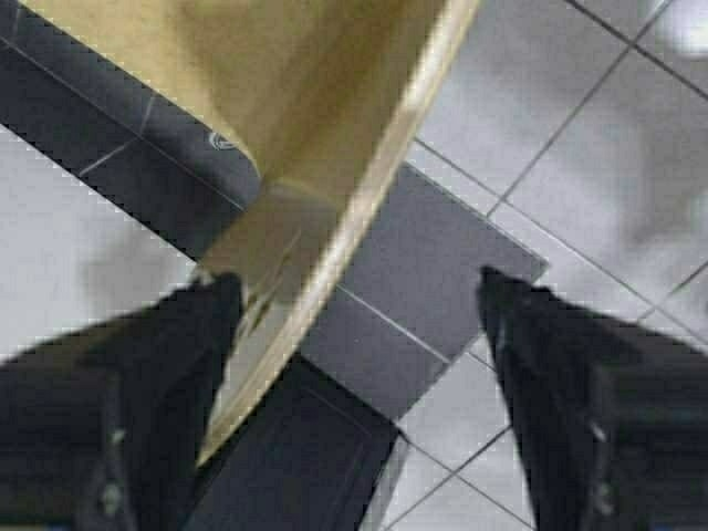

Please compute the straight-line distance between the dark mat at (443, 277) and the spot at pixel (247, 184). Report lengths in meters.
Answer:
0.358m
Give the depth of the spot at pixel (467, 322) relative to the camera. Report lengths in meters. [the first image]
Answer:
1.177m
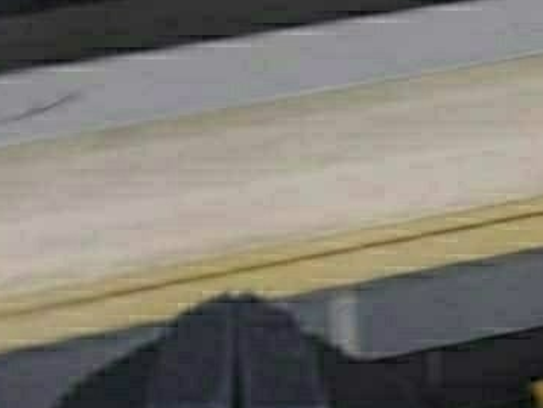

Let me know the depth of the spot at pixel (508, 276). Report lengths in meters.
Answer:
1.885m
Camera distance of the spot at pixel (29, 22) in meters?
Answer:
1.792m
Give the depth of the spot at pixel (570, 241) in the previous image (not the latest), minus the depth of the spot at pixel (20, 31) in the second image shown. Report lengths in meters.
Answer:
-0.744m
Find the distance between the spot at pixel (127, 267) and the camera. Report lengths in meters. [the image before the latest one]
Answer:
1.010m
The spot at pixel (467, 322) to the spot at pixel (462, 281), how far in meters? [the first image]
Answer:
0.079m
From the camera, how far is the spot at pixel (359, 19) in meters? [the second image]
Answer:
1.929m
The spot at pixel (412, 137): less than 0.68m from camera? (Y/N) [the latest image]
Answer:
N
